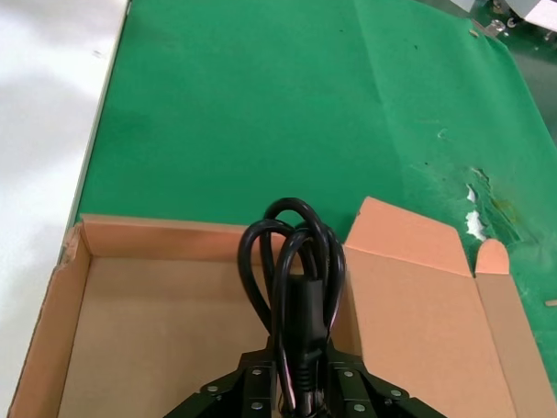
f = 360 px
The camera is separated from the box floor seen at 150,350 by 24.0 centimeters.
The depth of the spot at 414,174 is 39.9 centimeters.
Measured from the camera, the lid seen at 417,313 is 27.7 centimeters away.
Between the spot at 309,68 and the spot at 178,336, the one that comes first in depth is the spot at 178,336.
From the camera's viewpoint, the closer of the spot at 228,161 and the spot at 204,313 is the spot at 204,313.
